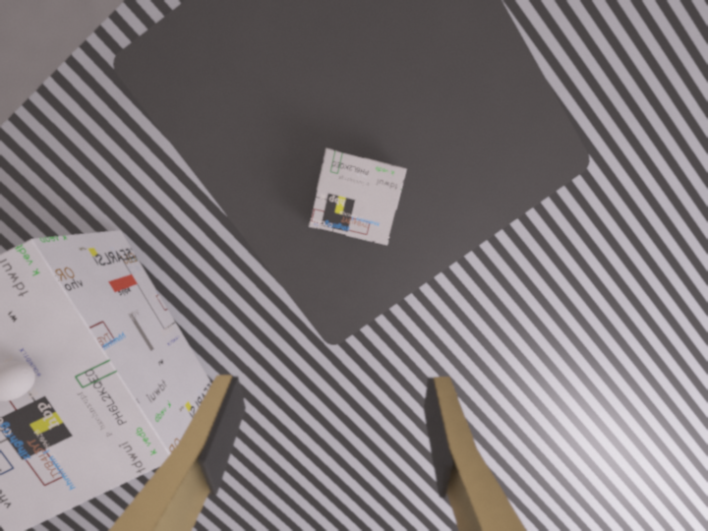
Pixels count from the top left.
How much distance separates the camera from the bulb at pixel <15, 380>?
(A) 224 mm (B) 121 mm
(A) 224 mm
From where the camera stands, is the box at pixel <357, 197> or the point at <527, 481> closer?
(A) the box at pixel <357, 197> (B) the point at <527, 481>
(A) the box at pixel <357, 197>
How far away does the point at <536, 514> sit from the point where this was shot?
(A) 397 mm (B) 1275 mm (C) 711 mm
(A) 397 mm
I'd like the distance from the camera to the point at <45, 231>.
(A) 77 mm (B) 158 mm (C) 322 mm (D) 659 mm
(C) 322 mm
